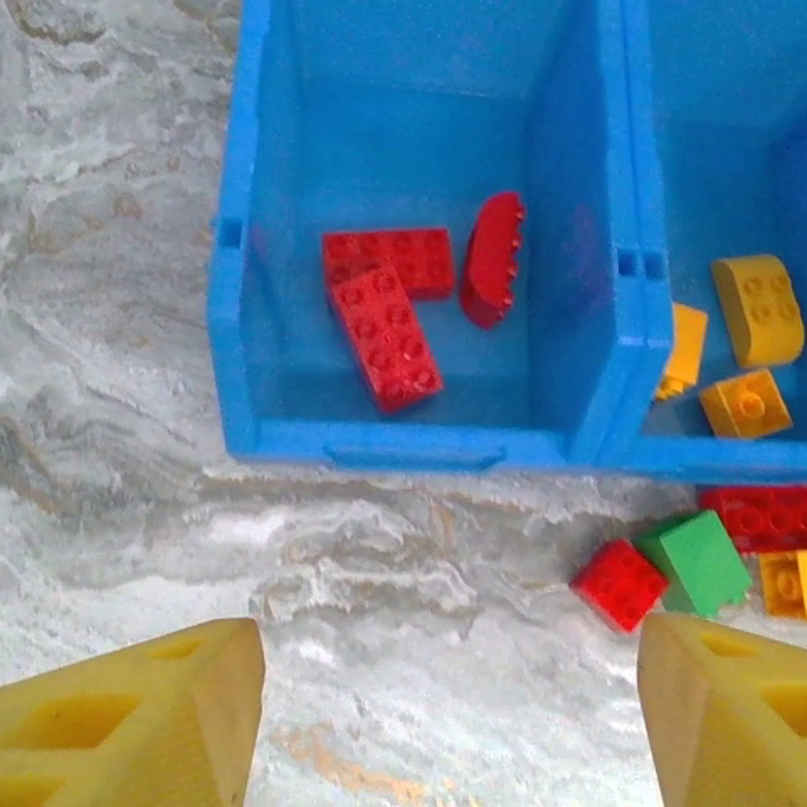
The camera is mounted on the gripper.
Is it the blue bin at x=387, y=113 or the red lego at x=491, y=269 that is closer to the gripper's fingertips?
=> the red lego
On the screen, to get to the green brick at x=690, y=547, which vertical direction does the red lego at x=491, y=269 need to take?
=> down
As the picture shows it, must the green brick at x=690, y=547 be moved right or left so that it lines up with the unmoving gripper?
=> left
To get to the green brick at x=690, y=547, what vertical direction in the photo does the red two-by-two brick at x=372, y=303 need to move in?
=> down
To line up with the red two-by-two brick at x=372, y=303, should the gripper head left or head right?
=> left
